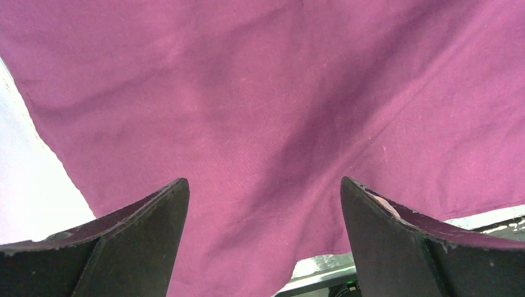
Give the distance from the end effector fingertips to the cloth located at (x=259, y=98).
approximately 5.4in

